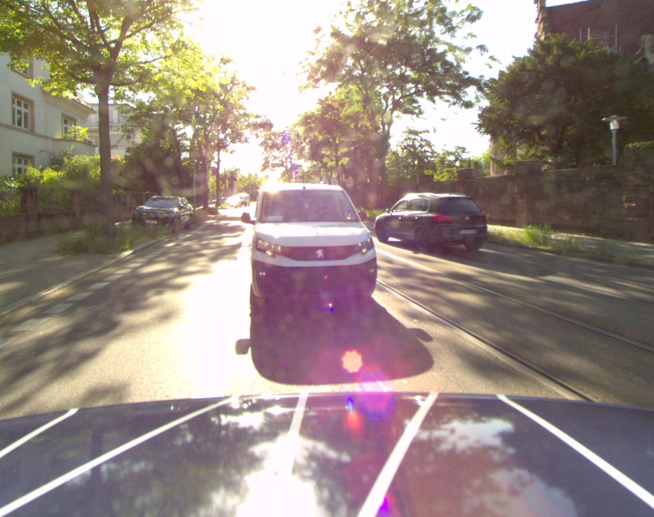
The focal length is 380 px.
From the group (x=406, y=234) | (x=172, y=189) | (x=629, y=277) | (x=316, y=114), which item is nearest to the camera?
(x=629, y=277)

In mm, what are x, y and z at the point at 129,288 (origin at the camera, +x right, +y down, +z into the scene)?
(-3768, 553, 7214)

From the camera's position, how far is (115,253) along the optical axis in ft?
35.0

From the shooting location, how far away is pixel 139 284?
7601 millimetres

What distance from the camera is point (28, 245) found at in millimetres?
11720

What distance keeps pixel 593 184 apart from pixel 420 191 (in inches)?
520

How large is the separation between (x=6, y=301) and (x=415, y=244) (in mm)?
9286

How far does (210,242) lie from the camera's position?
14129 millimetres

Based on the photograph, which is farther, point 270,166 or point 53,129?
point 270,166

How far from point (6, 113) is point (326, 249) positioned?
2191 centimetres

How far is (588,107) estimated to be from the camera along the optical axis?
59.2 feet

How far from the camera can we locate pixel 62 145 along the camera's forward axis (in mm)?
22721

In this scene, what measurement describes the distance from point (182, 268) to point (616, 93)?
60.1ft

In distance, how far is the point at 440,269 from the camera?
9.12 metres

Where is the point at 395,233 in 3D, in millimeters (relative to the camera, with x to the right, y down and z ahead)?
(2085, -834, 12122)

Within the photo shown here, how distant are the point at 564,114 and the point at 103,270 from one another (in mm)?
19609

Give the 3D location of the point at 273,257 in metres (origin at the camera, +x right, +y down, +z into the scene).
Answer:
(-0.70, -0.04, 4.94)

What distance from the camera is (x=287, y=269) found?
4899 mm

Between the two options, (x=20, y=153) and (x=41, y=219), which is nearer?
(x=41, y=219)

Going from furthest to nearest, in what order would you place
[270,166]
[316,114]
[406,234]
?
[270,166]
[316,114]
[406,234]

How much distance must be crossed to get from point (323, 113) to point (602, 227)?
22.4 meters

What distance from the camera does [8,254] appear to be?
393 inches

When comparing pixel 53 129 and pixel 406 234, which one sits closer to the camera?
pixel 406 234
